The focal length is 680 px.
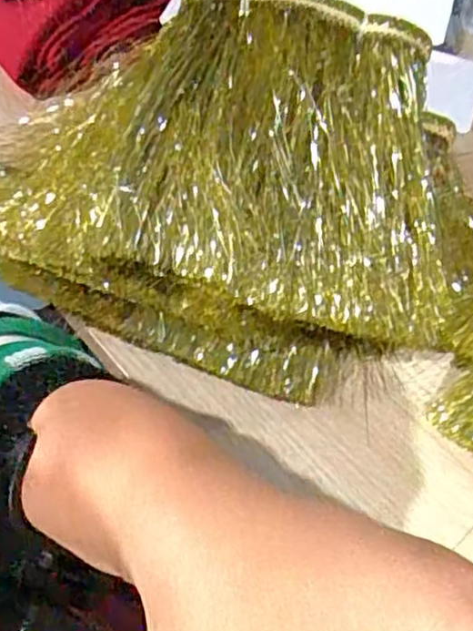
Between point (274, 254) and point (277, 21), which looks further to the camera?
point (277, 21)

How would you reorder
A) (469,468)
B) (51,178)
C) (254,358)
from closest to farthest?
(469,468) < (254,358) < (51,178)

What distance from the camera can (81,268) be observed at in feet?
1.221

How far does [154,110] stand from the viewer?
0.377m

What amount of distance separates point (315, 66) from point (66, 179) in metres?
0.155

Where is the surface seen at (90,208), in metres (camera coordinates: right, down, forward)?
(-0.078, -0.057, 0.365)

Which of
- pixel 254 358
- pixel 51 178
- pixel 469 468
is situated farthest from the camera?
pixel 51 178

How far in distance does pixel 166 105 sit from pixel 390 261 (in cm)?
14.9

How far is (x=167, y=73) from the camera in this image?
15.35 inches

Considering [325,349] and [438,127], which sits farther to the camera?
[438,127]

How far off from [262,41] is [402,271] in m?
0.150

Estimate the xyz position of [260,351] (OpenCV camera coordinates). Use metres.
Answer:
(0.013, 0.020, 0.363)

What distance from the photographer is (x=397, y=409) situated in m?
0.355

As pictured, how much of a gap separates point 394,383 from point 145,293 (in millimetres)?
142

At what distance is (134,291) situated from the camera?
369mm

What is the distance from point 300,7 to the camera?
390 mm

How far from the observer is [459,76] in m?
0.456

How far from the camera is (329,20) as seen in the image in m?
0.391

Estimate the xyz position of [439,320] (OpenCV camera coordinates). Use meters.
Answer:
(0.110, 0.003, 0.371)

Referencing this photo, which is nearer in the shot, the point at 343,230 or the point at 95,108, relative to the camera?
the point at 343,230

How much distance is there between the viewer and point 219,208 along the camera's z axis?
13.77 inches

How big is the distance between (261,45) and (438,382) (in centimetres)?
20.9

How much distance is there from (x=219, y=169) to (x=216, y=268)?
0.173 ft
